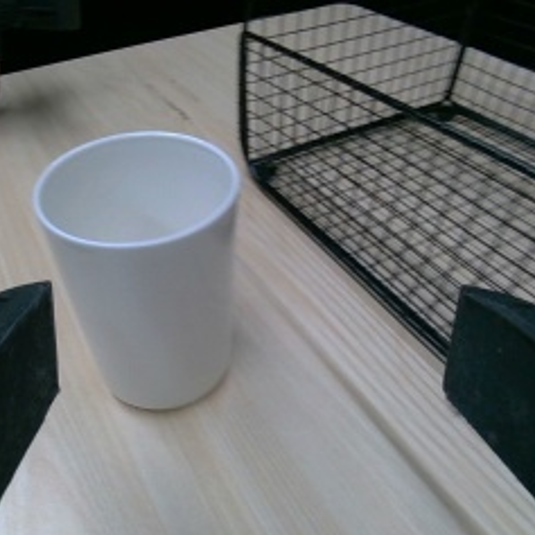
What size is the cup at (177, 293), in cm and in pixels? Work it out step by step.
Actual size ≈ 11.4 cm
Edges: (114, 136), (213, 383)
Size in pixels = √((213 − 114)² + (383 − 136)²) = 266 px
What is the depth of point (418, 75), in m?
0.479
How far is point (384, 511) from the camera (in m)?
0.188
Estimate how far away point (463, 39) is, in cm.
38.0
